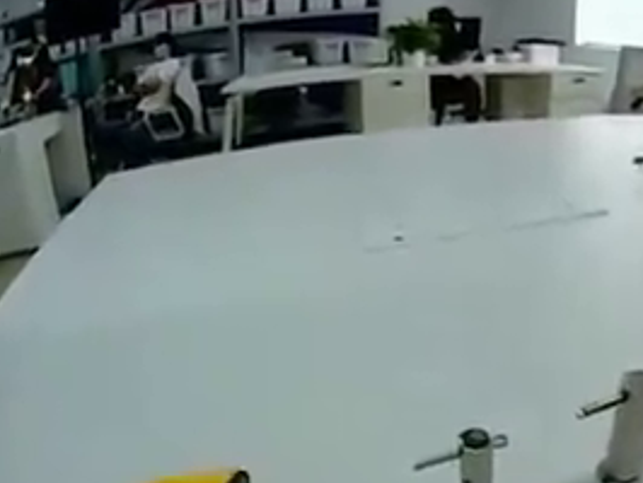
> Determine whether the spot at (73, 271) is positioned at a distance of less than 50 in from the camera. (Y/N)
Y
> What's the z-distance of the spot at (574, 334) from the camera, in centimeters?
32.6 cm
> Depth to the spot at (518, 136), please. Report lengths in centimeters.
96.4 cm
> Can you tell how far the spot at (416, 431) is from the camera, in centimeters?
27.2 cm
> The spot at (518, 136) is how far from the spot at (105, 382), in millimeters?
885 mm
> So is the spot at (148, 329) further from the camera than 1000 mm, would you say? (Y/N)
N
